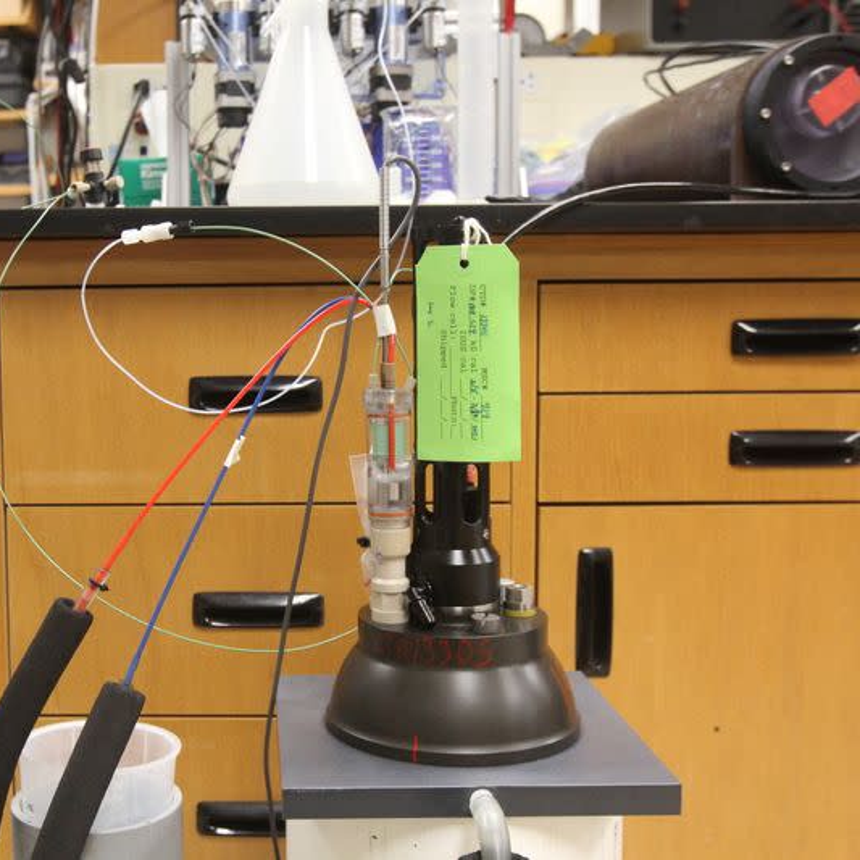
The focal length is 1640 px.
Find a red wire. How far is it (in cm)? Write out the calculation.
Position in the image: (186, 457)
Endpoints: (76, 609), (344, 299)
Span in the image = √((344 − 76)² + (609 − 299)²) = 410 px
Physical span ≈ 32.5 cm
Distance = focal length × physical span ÷ span in the image = 1640 × 32.5 ÷ 410 = 130.0 cm
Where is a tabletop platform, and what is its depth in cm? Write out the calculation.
Position in the image: (446, 789)
Endpoints: (281, 763), (675, 776)
Span in the image = √((675 − 281)² + (776 − 763)²) = 394 px
Physical span ≈ 28.9 cm
Distance = focal length × physical span ÷ span in the image = 1640 × 28.9 ÷ 394 = 120.3 cm
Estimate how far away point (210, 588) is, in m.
1.667
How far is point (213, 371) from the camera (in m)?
1.654
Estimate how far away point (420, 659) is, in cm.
124.4
